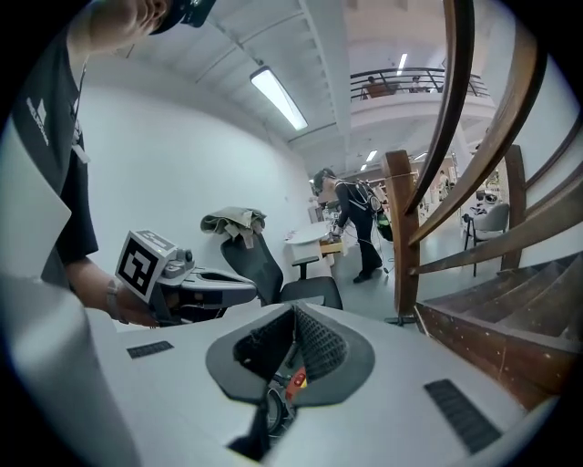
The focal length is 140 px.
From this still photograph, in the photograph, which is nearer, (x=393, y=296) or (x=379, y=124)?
(x=393, y=296)

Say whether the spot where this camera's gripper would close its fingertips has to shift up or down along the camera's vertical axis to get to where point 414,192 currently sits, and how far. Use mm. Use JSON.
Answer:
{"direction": "up", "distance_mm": 252}

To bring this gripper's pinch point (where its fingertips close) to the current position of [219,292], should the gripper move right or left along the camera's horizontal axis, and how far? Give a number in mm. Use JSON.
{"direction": "left", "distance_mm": 93}

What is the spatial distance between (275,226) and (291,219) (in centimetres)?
58.1

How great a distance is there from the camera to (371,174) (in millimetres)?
5132

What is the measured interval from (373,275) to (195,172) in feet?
7.67

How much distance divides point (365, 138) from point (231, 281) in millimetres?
4624

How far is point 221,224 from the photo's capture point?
0.77 metres

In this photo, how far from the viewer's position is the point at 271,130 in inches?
84.29

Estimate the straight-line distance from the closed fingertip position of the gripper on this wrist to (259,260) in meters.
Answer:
0.95

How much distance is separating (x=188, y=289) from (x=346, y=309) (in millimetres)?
1574

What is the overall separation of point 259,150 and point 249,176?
0.56 metres

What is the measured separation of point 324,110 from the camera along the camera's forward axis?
75.27 inches

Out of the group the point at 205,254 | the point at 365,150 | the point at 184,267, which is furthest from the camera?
the point at 365,150

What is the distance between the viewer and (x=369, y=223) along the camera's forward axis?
4.922 ft

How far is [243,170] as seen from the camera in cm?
136.9

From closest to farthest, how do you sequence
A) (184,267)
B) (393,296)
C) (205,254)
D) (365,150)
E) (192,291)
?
(192,291), (184,267), (205,254), (393,296), (365,150)

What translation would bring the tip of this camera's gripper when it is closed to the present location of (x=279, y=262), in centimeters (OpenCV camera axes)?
(-18.8, 34.0, 158.8)

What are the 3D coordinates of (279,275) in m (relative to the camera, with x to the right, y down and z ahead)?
(-0.137, 0.388, 1.175)

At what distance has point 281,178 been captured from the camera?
2224 millimetres

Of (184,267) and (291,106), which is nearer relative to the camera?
(184,267)

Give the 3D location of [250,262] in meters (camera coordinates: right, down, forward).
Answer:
(-0.298, 0.213, 0.899)

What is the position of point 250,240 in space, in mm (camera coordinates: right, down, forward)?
(-288, 62, 880)

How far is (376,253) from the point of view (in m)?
1.75

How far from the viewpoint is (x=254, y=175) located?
1538 millimetres

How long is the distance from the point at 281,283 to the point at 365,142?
4.59 metres

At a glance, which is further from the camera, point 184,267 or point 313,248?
point 313,248
